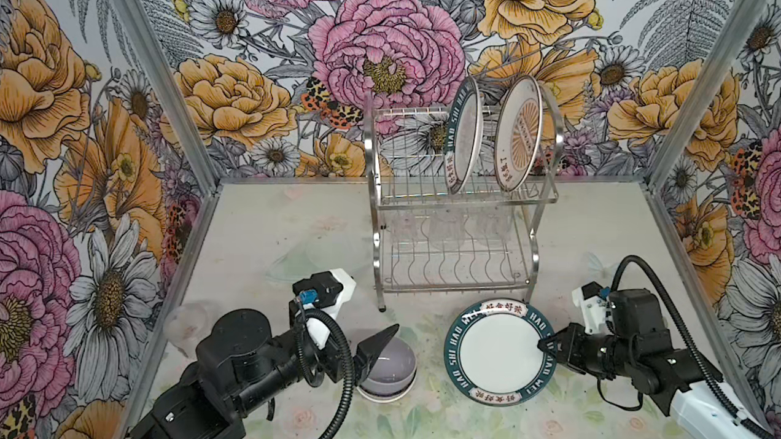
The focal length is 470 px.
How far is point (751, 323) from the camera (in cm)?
93.2
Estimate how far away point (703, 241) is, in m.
1.088
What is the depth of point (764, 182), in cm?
90.2
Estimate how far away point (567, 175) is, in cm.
130.3
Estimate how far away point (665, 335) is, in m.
0.639
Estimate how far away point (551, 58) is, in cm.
102.9
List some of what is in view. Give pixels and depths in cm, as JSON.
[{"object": "pink patterned white plate", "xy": [516, 149], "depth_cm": 85.8}]
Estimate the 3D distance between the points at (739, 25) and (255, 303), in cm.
116.3
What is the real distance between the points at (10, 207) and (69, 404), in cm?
33.8
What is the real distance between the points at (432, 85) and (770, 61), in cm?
66.4
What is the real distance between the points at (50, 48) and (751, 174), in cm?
127.6
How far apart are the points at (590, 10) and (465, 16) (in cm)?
25.5
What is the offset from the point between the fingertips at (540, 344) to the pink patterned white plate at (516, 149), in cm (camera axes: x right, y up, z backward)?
-3.5, 34.9, -3.3
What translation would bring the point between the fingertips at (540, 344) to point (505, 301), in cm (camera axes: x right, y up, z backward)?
-5.0, 6.7, -5.7
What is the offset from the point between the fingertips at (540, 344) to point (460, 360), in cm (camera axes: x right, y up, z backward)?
-13.8, -3.5, -1.9
